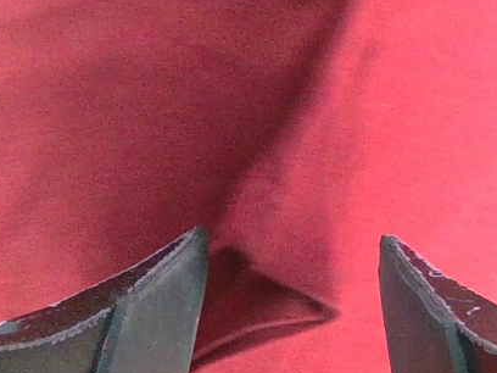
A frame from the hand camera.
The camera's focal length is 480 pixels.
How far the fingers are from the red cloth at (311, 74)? I'd put it at 5.5 centimeters.
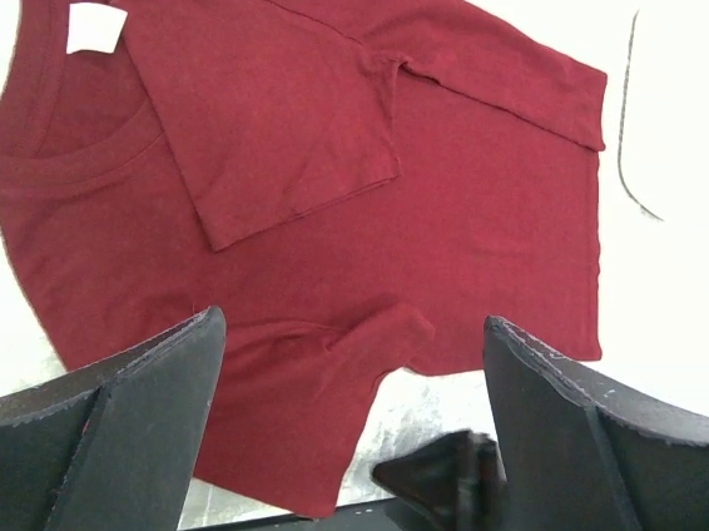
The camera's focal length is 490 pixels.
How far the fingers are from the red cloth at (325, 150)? I'd put it at 26.8 centimeters.
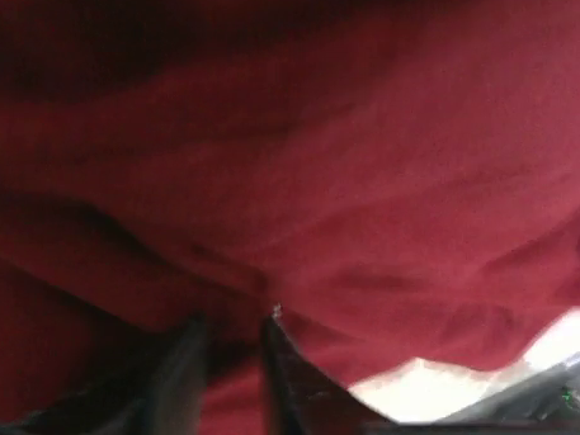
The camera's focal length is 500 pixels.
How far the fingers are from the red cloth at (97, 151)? I'd put it at 6.6 centimeters.
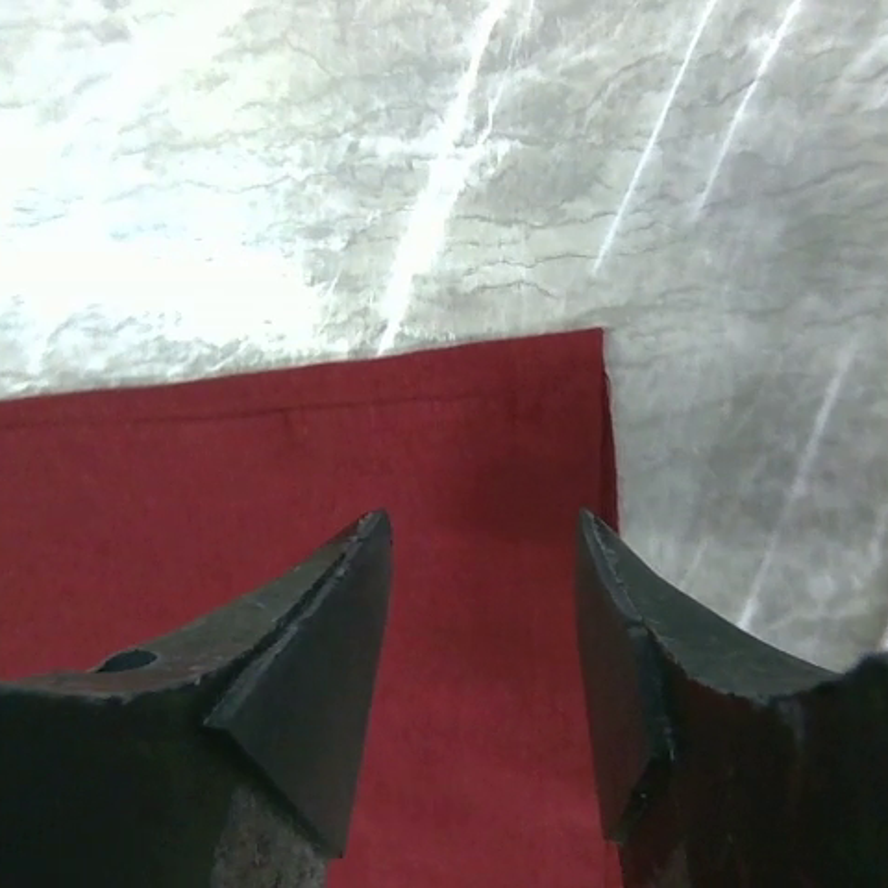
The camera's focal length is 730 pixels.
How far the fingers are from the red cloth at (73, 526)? I'd put it at 10.8 centimeters.
